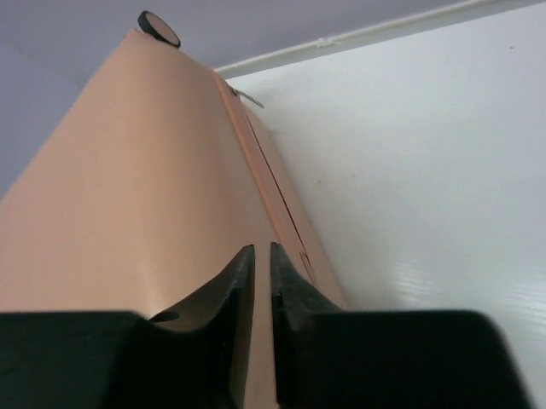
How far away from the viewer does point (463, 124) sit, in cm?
36.0 cm.
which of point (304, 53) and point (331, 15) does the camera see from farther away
Point (304, 53).
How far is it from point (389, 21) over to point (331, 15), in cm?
7.7 cm.
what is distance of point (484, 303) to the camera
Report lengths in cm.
29.8 cm.
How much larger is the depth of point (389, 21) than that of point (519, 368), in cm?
18.2 cm.
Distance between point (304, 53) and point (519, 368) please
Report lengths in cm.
47.6 cm.
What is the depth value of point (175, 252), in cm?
22.0 cm.
